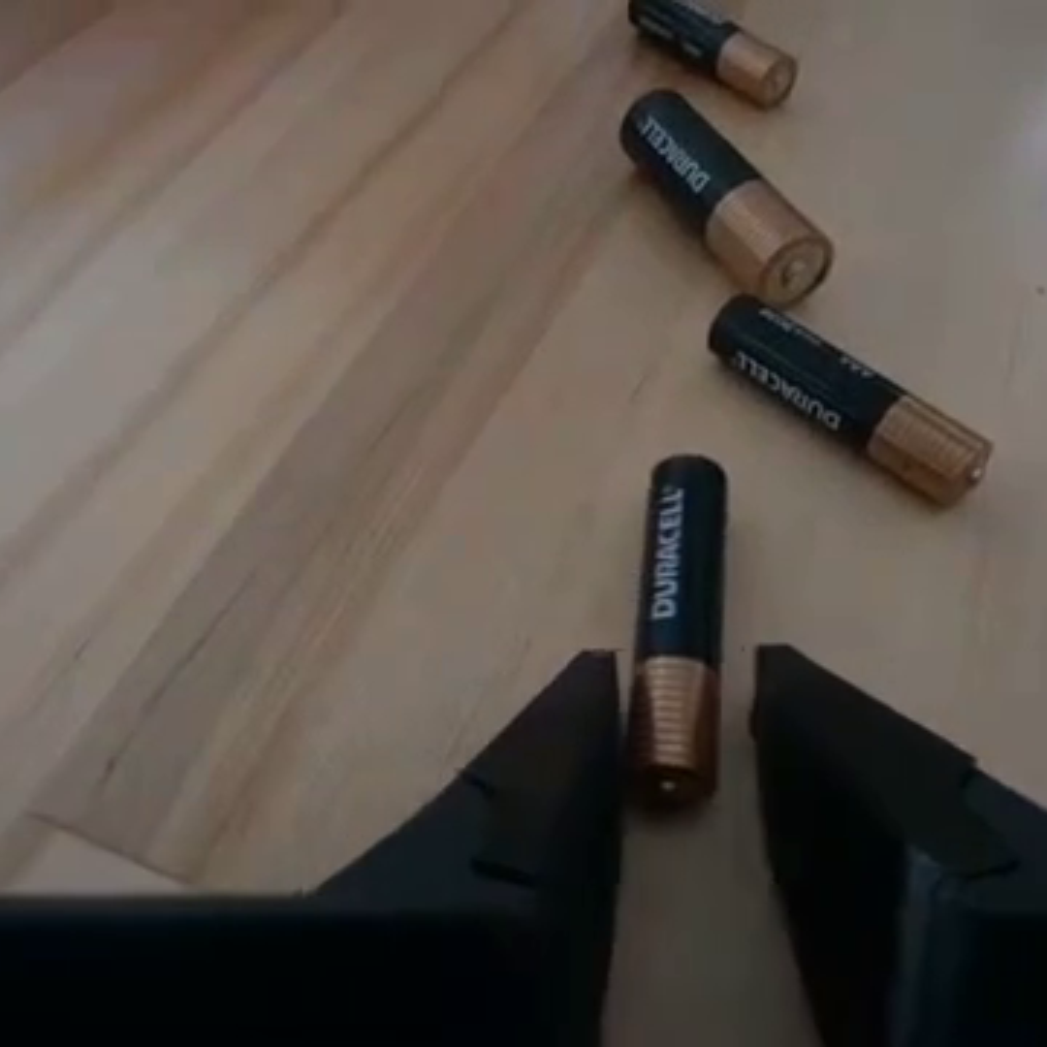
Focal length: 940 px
Input: how wide would u say the black-and-copper cylindrical battery at (766, 242) is
Give it in inches.
Output: 0.5 in
Input: What is the longest dimension of the dark battery at (687, 498)? Give it in inches.
Output: Around 1.7 in, longest side.
Input: which one closer to camera, the black-and-copper cylindrical battery at (766, 242) or the dark battery at (687, 498)?
Output: The dark battery is nearer.
